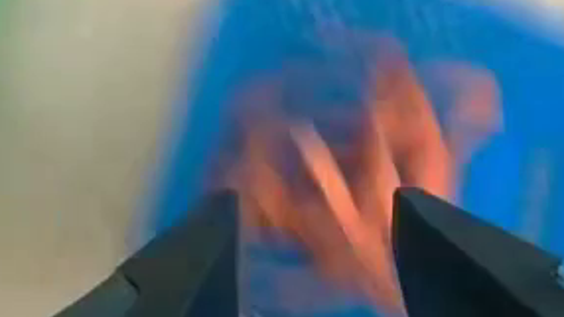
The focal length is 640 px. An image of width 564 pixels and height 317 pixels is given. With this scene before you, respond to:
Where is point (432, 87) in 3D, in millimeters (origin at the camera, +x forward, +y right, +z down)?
(202, 47, -23)

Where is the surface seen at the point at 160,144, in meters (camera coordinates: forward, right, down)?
(0.185, -0.035, -0.004)

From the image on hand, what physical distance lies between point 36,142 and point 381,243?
99mm

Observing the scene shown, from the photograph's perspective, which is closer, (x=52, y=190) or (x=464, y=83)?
(x=52, y=190)

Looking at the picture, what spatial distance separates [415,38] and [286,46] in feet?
0.126

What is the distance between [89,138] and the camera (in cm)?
17.6

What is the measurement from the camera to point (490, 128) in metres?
0.224

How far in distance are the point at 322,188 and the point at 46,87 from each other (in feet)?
0.265

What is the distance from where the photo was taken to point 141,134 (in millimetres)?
182

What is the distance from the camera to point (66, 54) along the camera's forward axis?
6.79 inches

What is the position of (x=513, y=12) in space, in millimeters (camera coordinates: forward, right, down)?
(175, 63, -40)

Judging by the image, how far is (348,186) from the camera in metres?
0.183

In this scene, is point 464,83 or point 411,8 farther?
point 464,83

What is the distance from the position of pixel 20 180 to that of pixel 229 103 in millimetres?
62

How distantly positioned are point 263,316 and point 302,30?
0.084m

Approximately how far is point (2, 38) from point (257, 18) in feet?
0.235

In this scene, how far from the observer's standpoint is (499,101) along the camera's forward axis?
216 mm

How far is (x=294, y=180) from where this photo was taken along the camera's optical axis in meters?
0.184

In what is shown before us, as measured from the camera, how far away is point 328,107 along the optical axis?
7.68 inches

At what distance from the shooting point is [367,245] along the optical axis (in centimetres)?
18.3

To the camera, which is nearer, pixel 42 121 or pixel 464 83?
pixel 42 121
